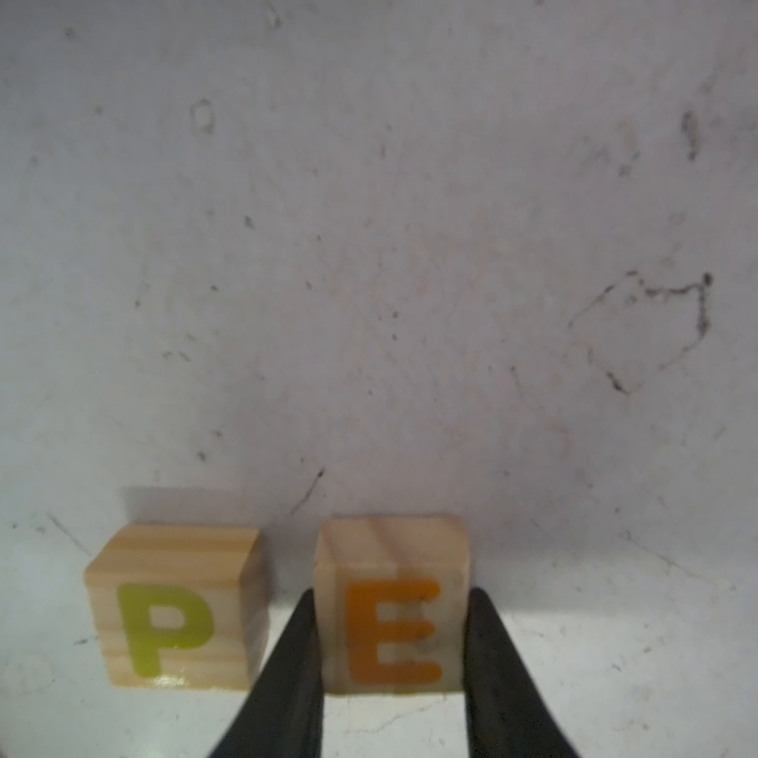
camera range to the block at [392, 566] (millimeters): 80
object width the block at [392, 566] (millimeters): 29
